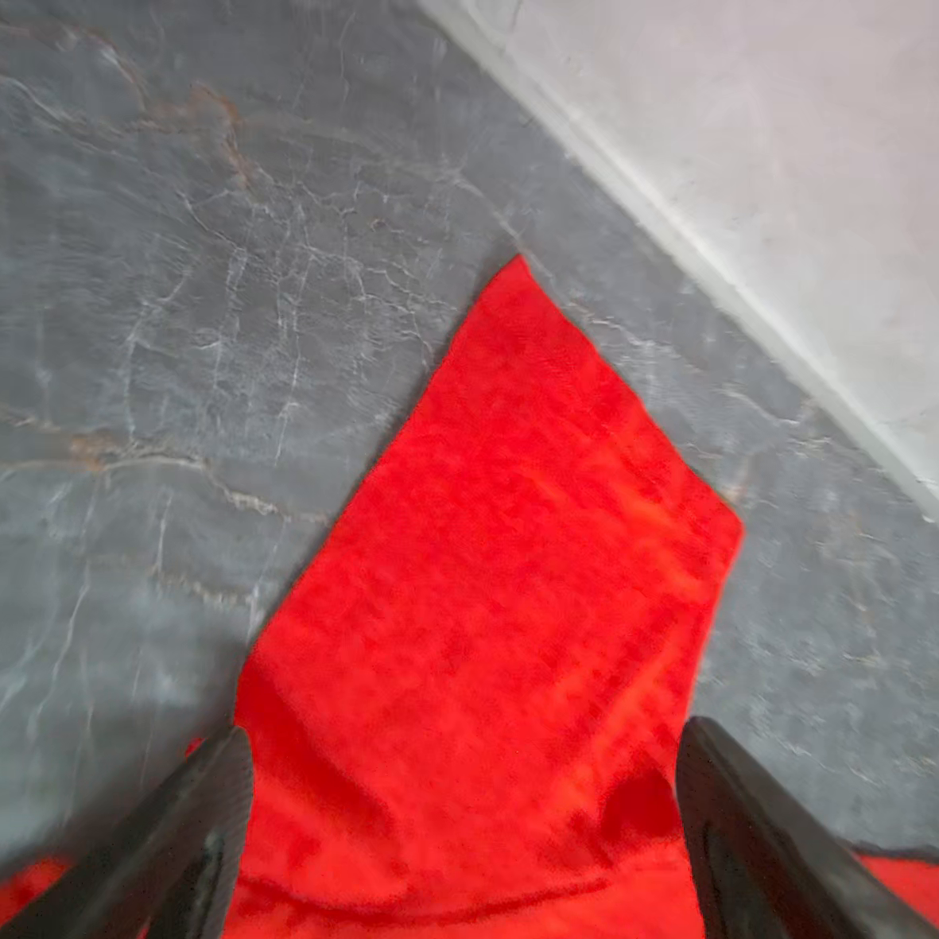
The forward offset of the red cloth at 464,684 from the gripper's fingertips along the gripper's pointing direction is 0.075m.
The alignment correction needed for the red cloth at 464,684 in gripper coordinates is 0.001m right and 0.065m down.
